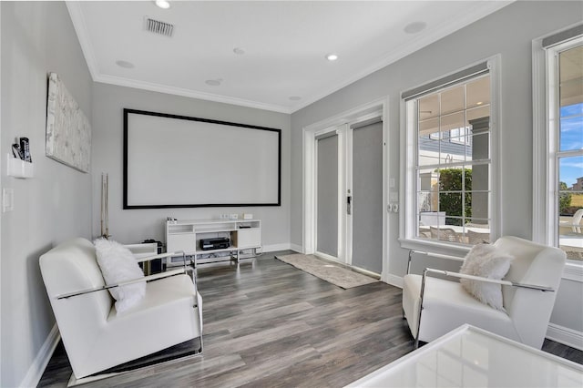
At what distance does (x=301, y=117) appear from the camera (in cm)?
554

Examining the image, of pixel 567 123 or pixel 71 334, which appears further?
pixel 567 123

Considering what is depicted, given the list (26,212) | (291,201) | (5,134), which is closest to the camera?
(5,134)

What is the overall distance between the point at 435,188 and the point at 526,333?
1679 mm

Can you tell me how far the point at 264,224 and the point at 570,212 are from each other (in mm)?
4350

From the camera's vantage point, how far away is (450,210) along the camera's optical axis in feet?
10.1

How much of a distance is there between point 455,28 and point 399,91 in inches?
32.2

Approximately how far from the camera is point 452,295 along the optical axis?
2154 mm

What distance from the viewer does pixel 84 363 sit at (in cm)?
177

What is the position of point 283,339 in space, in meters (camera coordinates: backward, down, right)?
(-2.29, 1.19, -0.06)

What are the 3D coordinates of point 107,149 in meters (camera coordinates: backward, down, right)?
(-4.21, -0.66, -2.77)

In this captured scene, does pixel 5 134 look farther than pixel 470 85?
No

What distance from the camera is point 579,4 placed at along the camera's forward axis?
2090mm

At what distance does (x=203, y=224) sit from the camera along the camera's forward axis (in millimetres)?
4613

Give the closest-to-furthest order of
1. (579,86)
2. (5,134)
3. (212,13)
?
1. (5,134)
2. (579,86)
3. (212,13)

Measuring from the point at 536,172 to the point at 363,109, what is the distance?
89.4 inches

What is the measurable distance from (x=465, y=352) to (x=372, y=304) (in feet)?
5.25

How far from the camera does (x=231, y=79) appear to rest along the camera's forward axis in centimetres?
436

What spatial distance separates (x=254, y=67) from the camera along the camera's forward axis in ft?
13.0

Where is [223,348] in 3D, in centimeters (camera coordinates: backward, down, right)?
(-216, 119, -52)

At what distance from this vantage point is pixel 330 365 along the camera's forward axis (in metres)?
1.95

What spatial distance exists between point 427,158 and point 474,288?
1658mm
